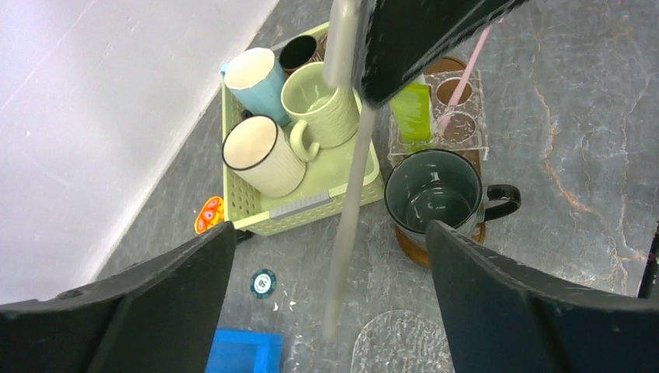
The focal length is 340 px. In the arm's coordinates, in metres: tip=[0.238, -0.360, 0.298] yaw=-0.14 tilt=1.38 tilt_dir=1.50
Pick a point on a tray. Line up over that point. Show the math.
Tray: pixel (266, 215)
Spot straight below the gripper: (422, 311)
Gap right in the image ≈ -0.161 m
Gap up in the image ≈ 0.109 m
Image right, in the arm's axes = (cos(yaw), sin(yaw)) = (cos(-0.14), sin(-0.14)) = (0.990, -0.140)
Image up, in the arm's axes = (-sin(yaw), cos(yaw)) = (0.140, 0.990)
Move = gap right × image right + gap up × image up = -0.161 × (0.990, -0.140) + 0.109 × (0.140, 0.990) = (-0.144, 0.130) m
New position = tip + move = (0.238, -0.360) + (-0.144, 0.130) = (0.094, -0.230) m
Length of the move = √((-0.144)² + 0.130²) = 0.194 m
Lined up already (within 0.02 m)? 0.194 ≥ 0.02, so no
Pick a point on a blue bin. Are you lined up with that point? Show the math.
Blue bin: pixel (231, 355)
Spot straight below the gripper: (422, 311)
Gap right in the image ≈ -0.247 m
Gap up in the image ≈ -0.042 m
Image right, in the arm's axes = (cos(yaw), sin(yaw)) = (cos(-0.14), sin(-0.14)) = (0.990, -0.140)
Image up, in the arm's axes = (-sin(yaw), cos(yaw)) = (0.140, 0.990)
Move = gap right × image right + gap up × image up = -0.247 × (0.990, -0.140) + (-0.042) × (0.140, 0.990) = (-0.250, -0.007) m
New position = tip + move = (0.238, -0.360) + (-0.250, -0.007) = (-0.012, -0.367) m
Length of the move = √((-0.250)² + (-0.007)²) = 0.250 m
Lined up (within 0.02 m)? 0.250 ≥ 0.02, so no
